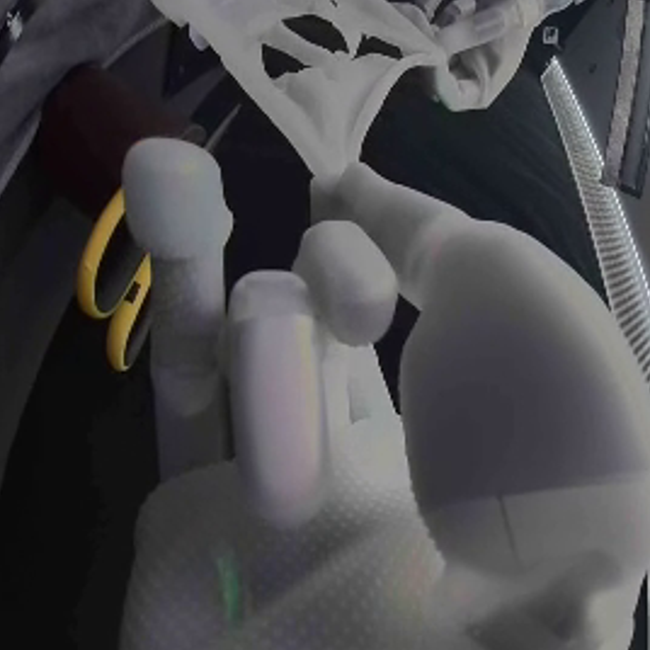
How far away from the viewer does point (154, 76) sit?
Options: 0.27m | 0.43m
0.27m

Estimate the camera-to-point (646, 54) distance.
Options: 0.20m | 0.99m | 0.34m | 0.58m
0.34m

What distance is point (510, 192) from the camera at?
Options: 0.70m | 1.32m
1.32m

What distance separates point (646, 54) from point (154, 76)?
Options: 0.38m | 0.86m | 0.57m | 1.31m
0.86m

